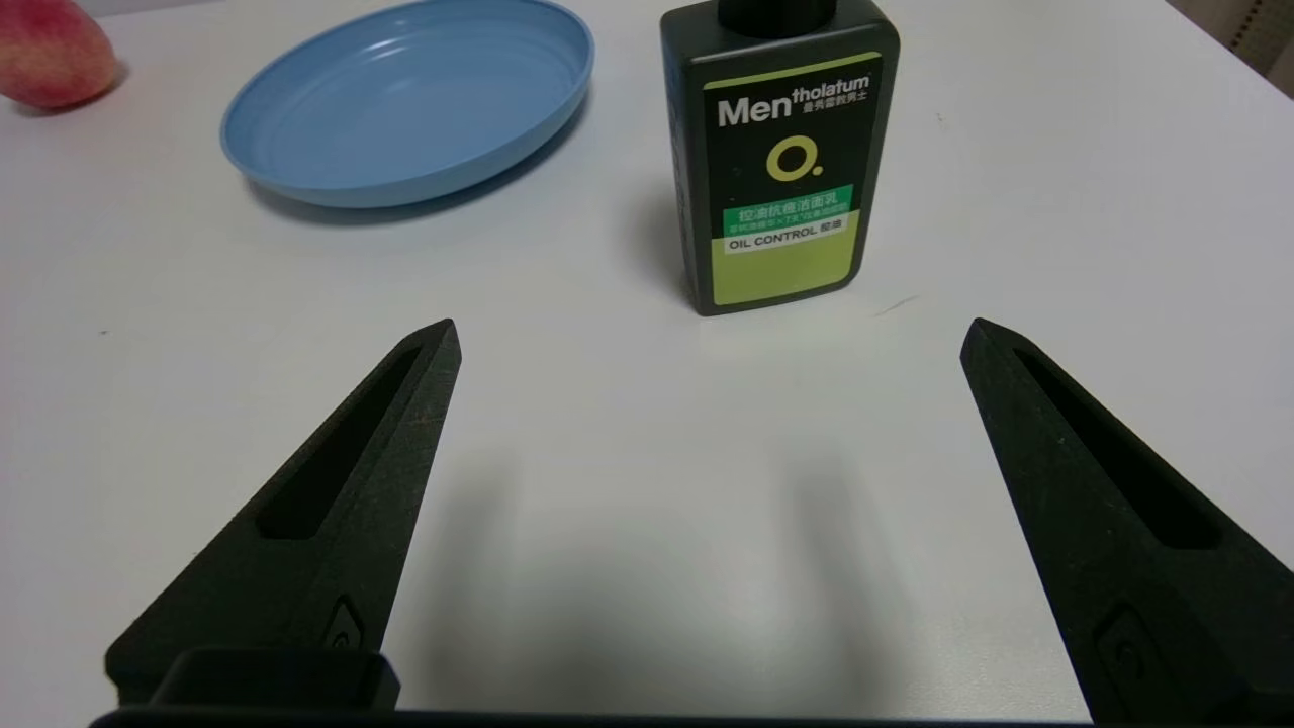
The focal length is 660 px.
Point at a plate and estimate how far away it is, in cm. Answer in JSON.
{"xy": [420, 97], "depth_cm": 38.1}
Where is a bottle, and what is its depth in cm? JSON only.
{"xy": [779, 64], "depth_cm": 17.7}
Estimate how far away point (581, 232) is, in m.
0.295
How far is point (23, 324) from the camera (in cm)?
29.9
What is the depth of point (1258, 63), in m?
1.061
